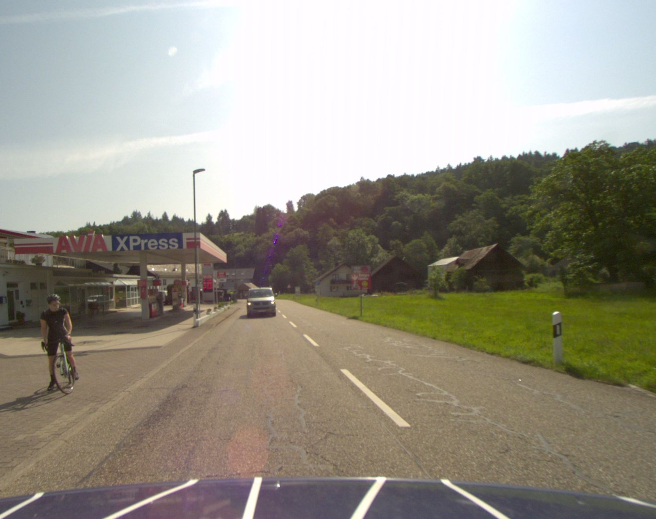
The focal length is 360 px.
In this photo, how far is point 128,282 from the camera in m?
35.6

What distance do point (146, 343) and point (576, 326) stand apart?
16.5m

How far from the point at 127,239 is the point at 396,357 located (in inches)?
690

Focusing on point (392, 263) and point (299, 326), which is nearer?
point (299, 326)

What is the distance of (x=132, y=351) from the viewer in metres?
10.2

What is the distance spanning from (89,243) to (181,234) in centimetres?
534

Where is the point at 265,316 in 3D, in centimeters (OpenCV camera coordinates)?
(-440, 380, 2387)

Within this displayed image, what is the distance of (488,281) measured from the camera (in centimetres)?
5690

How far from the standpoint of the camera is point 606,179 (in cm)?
4303

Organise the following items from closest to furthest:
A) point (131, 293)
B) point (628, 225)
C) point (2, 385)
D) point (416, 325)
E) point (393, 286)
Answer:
point (2, 385) → point (416, 325) → point (131, 293) → point (628, 225) → point (393, 286)

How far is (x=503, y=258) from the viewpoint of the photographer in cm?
6023

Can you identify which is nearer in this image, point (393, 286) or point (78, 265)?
point (78, 265)

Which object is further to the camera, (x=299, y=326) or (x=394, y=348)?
(x=299, y=326)

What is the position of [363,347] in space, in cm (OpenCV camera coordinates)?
(87, 247, 1030)

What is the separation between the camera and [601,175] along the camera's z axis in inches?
1716

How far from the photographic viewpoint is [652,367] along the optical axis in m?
8.71

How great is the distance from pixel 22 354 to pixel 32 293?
1351 cm

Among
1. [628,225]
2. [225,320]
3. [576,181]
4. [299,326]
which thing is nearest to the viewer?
[299,326]

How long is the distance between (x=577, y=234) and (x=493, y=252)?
503 inches

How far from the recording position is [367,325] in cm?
1702

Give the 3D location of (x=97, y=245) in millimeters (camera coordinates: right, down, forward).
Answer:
(-13447, -851, 19171)

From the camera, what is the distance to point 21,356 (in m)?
10.2

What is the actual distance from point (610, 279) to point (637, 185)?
9599 mm
